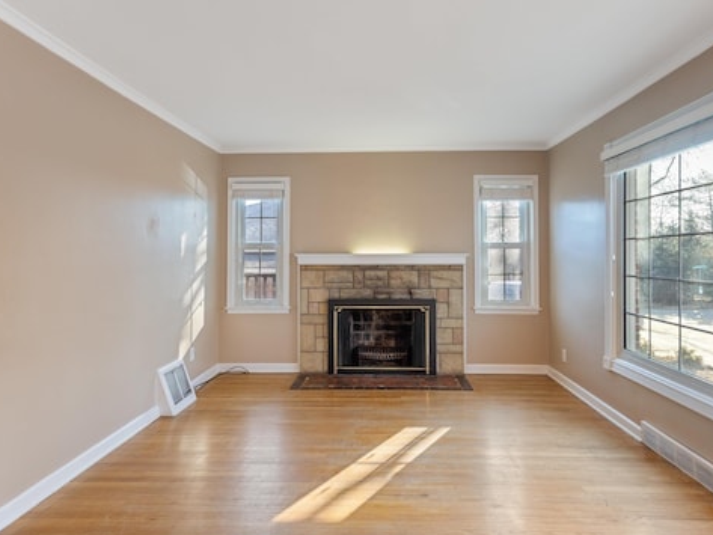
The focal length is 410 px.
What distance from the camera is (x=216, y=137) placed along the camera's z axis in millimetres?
4438

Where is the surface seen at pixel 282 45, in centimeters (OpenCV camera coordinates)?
(-43, -130, 237)

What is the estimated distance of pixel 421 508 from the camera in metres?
2.29

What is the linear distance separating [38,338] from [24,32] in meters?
1.66

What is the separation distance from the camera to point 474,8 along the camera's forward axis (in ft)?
6.49

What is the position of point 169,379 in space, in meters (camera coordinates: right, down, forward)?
(-1.62, 0.96, 3.67)

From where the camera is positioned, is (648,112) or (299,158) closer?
(648,112)

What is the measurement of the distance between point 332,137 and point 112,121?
82.2 inches

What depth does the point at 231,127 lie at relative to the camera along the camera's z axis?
4.04 metres

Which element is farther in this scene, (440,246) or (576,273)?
(440,246)

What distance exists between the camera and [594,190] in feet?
11.8

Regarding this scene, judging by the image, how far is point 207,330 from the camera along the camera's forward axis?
4.59m

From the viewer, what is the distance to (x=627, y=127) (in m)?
3.08

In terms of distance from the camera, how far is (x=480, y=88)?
2973mm

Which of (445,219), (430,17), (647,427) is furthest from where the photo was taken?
(445,219)

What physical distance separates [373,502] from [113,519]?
4.47ft

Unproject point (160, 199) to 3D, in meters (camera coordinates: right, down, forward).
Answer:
(-1.69, -0.60, 3.58)

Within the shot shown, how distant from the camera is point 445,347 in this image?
4.74m

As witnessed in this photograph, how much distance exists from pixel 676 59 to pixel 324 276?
3.59m

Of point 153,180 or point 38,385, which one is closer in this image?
point 38,385

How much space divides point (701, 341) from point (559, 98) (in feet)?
6.59

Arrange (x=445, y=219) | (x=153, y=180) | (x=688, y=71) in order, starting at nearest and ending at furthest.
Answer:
1. (x=688, y=71)
2. (x=153, y=180)
3. (x=445, y=219)

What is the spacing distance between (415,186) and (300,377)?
2.54 metres
